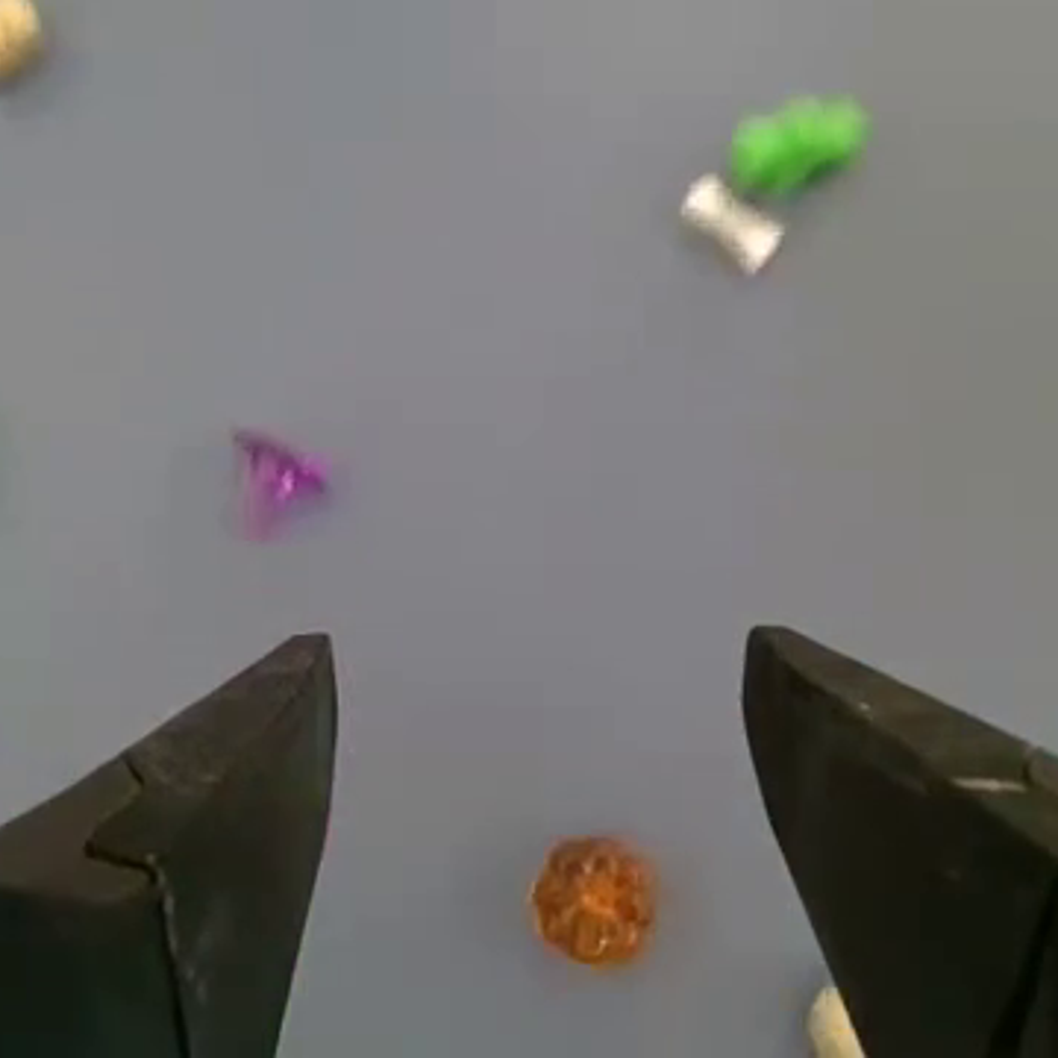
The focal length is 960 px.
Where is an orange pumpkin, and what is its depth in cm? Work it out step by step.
Location: (595, 900)
Edges: (593, 836), (593, 965)
Apparent span = 965 - 836 = 129 px
Actual span ≈ 2.3 cm
Distance = focal length · actual span / apparent span = 960 · 2.3 / 129 = 17.1 cm
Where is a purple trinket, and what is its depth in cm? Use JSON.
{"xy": [277, 480], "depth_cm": 21.2}
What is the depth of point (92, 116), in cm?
24.7
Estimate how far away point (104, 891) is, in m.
0.056
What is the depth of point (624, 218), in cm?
23.7
